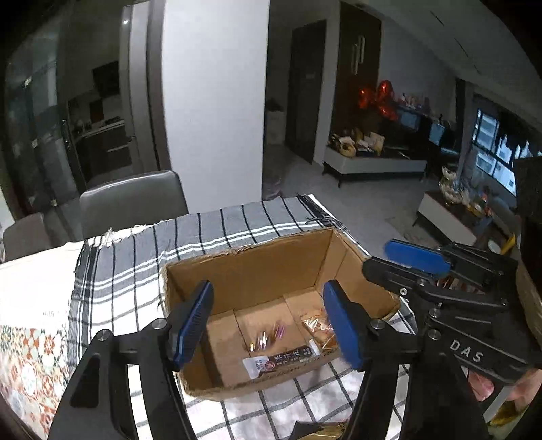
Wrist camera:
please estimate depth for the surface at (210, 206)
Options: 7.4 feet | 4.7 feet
4.7 feet
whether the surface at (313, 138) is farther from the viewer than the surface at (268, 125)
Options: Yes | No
No
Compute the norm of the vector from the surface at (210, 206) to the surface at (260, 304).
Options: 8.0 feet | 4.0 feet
4.0 feet
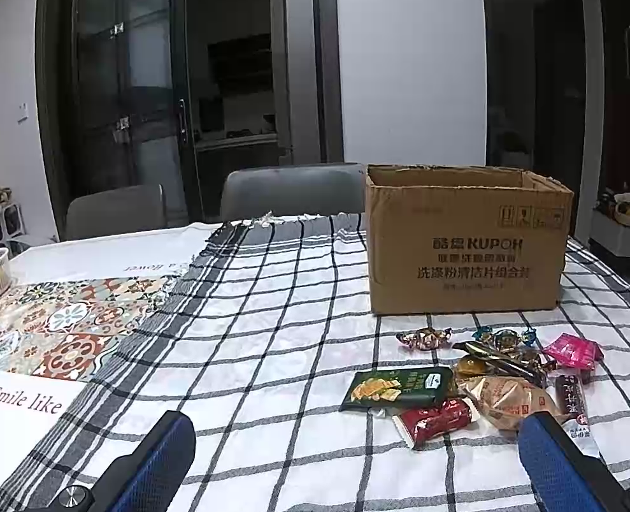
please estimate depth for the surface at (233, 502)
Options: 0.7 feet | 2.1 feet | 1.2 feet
0.7 feet
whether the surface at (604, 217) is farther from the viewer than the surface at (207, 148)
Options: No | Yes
No
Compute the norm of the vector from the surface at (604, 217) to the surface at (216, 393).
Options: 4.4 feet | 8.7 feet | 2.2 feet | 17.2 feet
8.7 feet
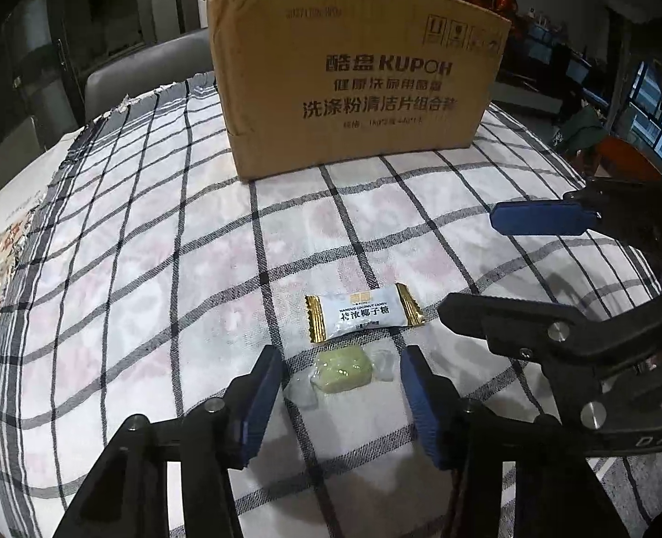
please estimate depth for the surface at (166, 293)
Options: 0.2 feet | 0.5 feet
0.5 feet
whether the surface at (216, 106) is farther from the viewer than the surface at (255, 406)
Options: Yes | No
Yes
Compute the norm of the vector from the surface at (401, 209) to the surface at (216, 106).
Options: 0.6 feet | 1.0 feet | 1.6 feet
1.0 feet
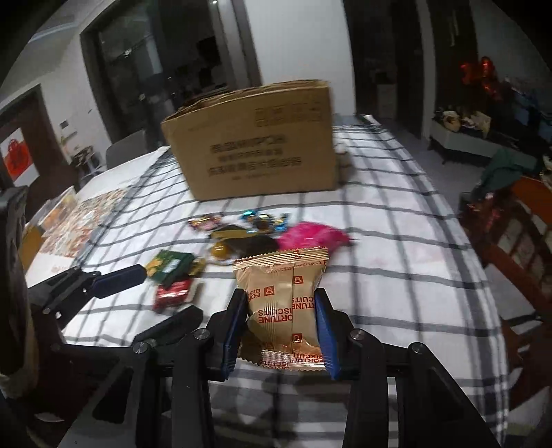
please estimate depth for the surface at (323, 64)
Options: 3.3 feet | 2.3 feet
3.3 feet
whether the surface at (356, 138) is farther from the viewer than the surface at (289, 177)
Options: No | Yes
Yes
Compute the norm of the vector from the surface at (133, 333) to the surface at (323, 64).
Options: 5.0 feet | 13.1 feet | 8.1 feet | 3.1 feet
5.0 feet
